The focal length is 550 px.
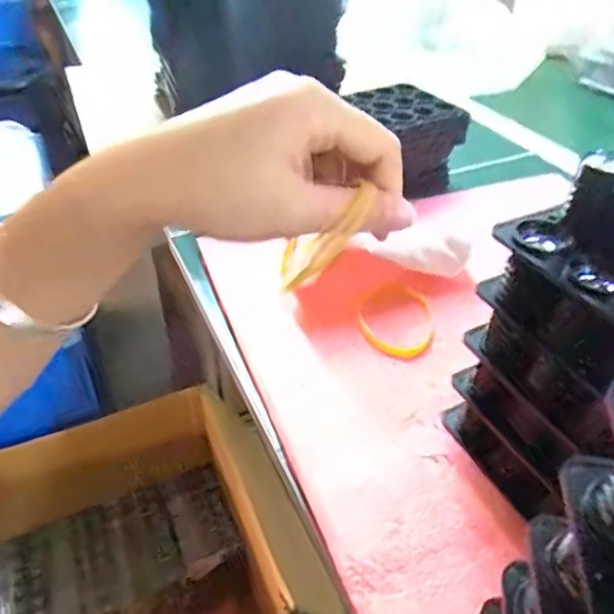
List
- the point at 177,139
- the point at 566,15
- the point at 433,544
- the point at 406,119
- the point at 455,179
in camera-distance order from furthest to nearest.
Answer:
the point at 566,15 → the point at 455,179 → the point at 406,119 → the point at 433,544 → the point at 177,139

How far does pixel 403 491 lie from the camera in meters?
0.30

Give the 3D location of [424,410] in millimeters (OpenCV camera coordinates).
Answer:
(75, 66, 346)

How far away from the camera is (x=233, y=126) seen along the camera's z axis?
21.8 centimetres

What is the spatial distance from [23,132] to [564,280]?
4.260ft

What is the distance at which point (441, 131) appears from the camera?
537mm

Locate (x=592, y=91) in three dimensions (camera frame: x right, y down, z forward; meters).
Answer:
(0.425, -0.321, 0.811)

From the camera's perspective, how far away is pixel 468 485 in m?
0.31

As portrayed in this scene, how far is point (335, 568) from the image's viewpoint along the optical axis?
0.27 metres

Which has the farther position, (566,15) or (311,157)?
(566,15)

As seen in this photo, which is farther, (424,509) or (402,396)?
(402,396)

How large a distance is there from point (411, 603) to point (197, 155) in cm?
22.6

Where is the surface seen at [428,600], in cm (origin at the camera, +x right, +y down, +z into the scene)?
(5.8, 13.9, 25.9)

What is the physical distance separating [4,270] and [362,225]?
0.597ft

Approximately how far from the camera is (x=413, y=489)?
303mm

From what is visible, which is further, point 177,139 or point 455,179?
point 455,179

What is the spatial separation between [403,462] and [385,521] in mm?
39

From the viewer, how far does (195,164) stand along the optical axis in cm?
22.7

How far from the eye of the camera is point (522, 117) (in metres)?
0.82

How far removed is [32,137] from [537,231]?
50.60 inches

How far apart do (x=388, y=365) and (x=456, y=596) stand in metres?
0.15

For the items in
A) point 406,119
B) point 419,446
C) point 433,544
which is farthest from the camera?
point 406,119

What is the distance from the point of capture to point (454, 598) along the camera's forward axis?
0.26 meters
